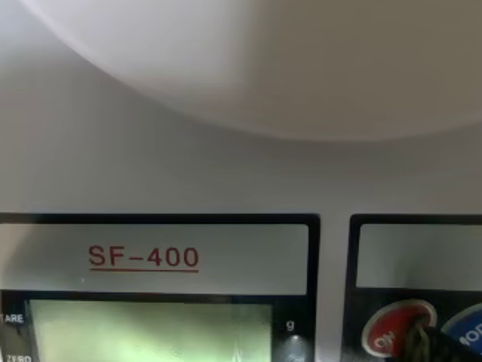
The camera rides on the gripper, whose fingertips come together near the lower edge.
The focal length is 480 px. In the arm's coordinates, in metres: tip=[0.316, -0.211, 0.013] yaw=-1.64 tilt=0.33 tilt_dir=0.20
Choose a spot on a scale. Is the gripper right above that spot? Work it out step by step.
Scale: at (199, 287)
Where the gripper would land: (186, 345)
Offset right in the image: about 0.002 m
Offset up in the image: about 0.013 m
Image right, in the arm's axes = (cos(yaw), sin(yaw)) = (cos(-1.64), sin(-1.64)) = (-0.069, -0.998)
Image up, in the arm's axes = (-sin(yaw), cos(yaw)) = (0.998, -0.069)
Move = offset right * image right + offset up * image up = 0.002 * (-0.069, -0.998) + 0.013 * (0.998, -0.069) = (0.013, -0.003) m
Goal = tip + move = (0.316, -0.211) + (0.013, -0.003) = (0.329, -0.214) m
Distance to move = sqrt(0.013^2 + (-0.003)^2) = 0.013 m
Lined up (within 0.02 m)? 0.013 < 0.02, so yes
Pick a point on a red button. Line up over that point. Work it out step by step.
Red button: at (383, 333)
Where the gripper would land: (186, 345)
Offset right in the image: about 0.039 m
Offset up in the image: about 0.005 m
Image right, in the arm's axes = (cos(yaw), sin(yaw)) = (cos(-1.64), sin(-1.64)) = (-0.069, -0.998)
Image up, in the arm's axes = (-sin(yaw), cos(yaw)) = (0.998, -0.069)
Move = offset right * image right + offset up * image up = 0.039 * (-0.069, -0.998) + 0.005 * (0.998, -0.069) = (0.002, -0.039) m
Goal = tip + move = (0.316, -0.211) + (0.002, -0.039) = (0.318, -0.250) m
Distance to move = sqrt(0.002^2 + (-0.039)^2) = 0.039 m
Lined up already (within 0.02 m)? 0.039 >= 0.02, so no
